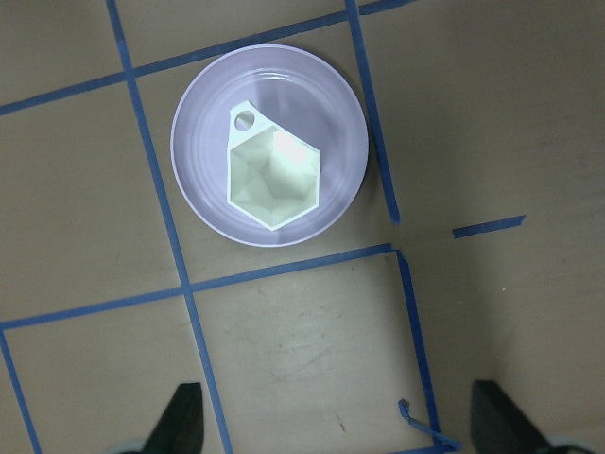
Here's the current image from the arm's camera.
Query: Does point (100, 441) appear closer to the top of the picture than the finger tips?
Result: No
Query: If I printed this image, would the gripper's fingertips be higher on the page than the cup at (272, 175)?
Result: No
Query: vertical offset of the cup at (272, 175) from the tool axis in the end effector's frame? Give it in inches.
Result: Up: 3.2 inches
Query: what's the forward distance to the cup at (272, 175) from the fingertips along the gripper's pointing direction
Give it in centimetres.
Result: About 28.1 centimetres
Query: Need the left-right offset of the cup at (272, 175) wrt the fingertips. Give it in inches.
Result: Left: 1.8 inches
